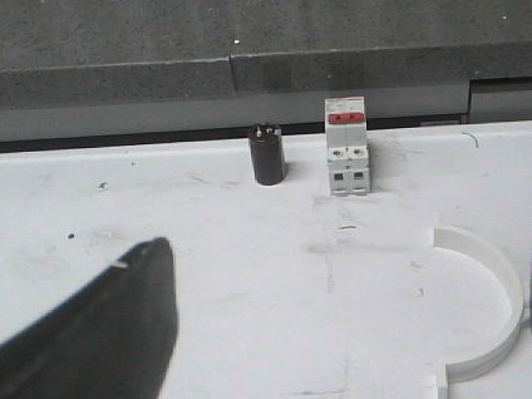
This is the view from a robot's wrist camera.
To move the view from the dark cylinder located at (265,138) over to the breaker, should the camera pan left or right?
right
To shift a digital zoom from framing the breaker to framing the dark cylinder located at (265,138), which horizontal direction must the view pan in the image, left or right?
left
